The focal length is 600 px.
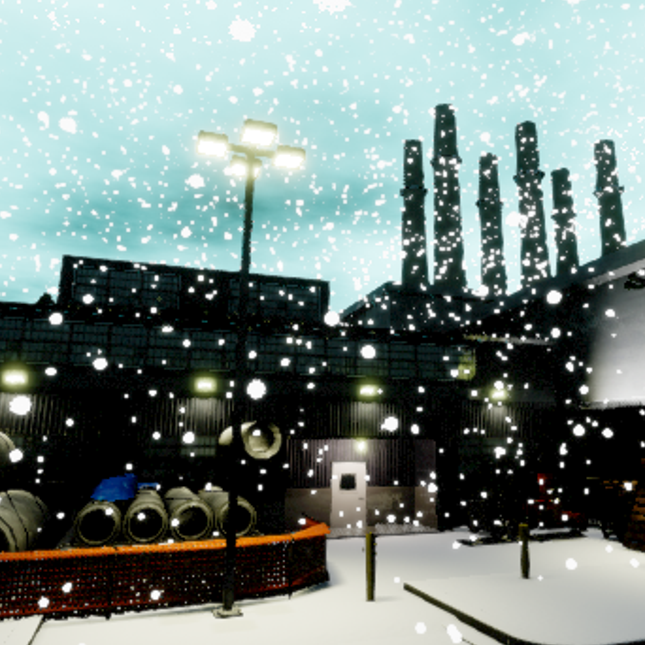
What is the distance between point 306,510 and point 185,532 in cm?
843

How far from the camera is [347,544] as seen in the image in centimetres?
2066

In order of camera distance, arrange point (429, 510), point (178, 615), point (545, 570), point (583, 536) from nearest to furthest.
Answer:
point (178, 615)
point (545, 570)
point (583, 536)
point (429, 510)

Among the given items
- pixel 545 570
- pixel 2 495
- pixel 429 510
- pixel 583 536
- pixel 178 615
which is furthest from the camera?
pixel 429 510

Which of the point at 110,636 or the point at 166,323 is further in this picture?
the point at 166,323

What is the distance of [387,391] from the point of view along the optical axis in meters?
24.0

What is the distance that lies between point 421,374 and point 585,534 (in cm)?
851

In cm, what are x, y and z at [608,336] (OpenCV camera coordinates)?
(1224, 61, 2475)

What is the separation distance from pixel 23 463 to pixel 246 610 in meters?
11.2

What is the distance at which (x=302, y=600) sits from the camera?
43.2ft

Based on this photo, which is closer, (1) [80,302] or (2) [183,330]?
(2) [183,330]

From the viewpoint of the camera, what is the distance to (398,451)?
84.5ft

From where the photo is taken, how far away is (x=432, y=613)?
11.9 meters

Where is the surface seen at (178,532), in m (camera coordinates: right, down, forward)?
(-3.48, 5.19, 15.56)

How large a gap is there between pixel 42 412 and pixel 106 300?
18.6 feet

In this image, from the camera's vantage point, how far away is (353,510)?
2477 centimetres

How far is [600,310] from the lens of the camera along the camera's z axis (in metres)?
25.3

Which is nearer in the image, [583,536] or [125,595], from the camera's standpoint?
[125,595]

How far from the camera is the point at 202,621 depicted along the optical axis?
38.6 ft

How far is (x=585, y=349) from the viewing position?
2607 cm

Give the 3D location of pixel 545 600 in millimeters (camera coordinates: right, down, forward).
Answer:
(4549, 5598, 12050)

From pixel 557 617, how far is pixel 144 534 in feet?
34.2

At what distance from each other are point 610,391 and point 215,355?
16120 mm
